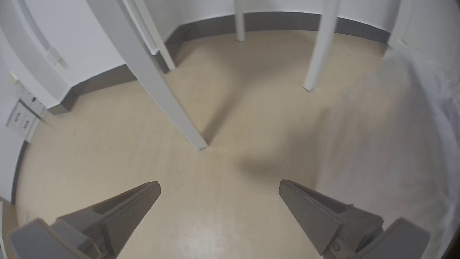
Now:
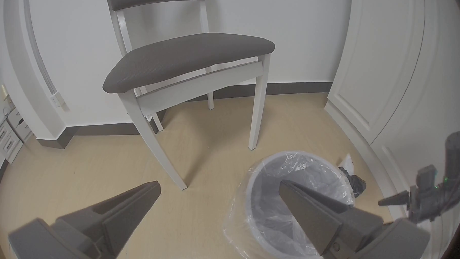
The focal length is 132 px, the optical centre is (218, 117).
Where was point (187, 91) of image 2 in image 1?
out of view
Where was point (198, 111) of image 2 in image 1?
[223, 44]
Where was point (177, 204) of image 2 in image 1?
[190, 172]
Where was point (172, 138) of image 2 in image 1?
[187, 77]
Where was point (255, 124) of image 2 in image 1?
[326, 38]
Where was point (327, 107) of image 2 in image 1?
[387, 56]
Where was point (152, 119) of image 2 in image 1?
[159, 53]
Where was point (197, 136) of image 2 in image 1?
[224, 71]
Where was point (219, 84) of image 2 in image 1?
out of view
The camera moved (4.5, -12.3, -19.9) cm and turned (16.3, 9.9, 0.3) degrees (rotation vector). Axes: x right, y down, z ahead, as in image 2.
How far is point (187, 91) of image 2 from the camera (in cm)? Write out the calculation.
In image 1: out of view, so can't triangulate
Depth by eye ≈ 25.6 cm
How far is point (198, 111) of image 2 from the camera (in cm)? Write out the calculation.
In image 1: (223, 44)
Lens distortion: too large to triangulate
Depth by eye ≈ 81.3 cm
